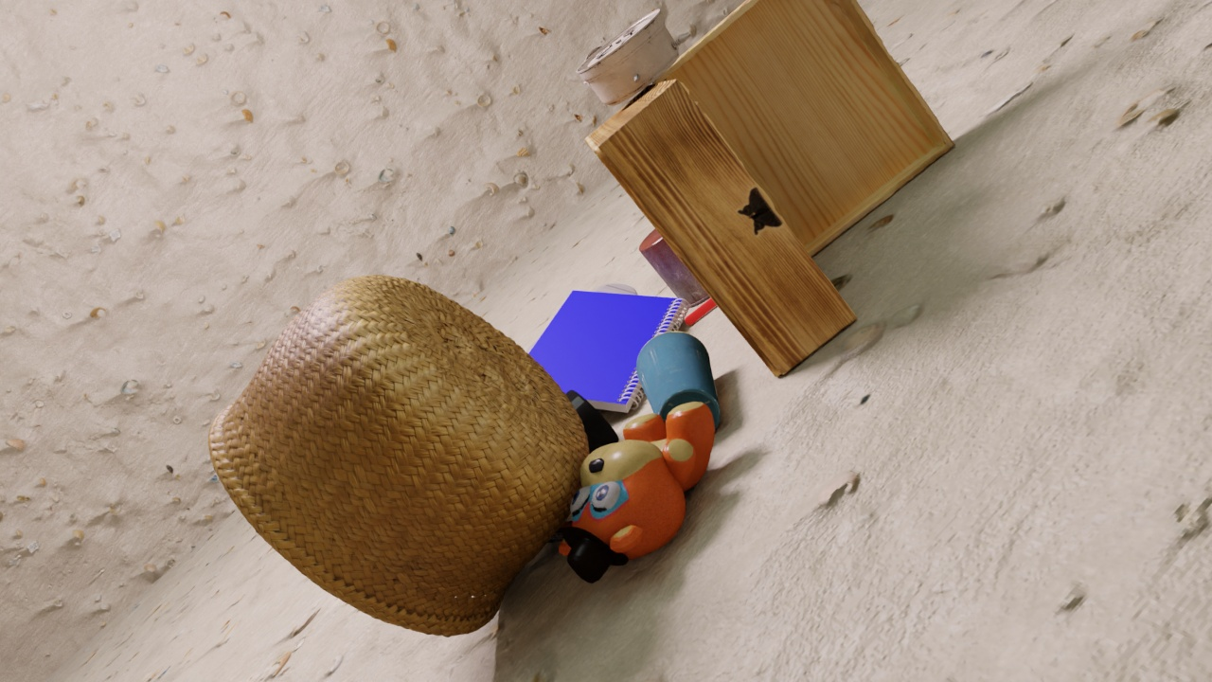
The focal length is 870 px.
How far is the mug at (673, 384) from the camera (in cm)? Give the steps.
Opposite edges: (664, 332), (665, 419)
Real span ≈ 8.6 cm
Span in the image = sqrt((665 - 664)^2 + (419 - 332)^2) = 87 px
Depth = focal length * real span / span in the image = 870 * 8.6 / 87 = 86.0 cm
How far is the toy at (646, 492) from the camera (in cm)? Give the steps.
Opposite edges: (675, 407), (599, 579)
Real span ≈ 15.7 cm
Span in the image = sqrt((675 - 599)^2 + (579 - 407)^2) = 188 px
Depth = focal length * real span / span in the image = 870 * 15.7 / 188 = 72.7 cm
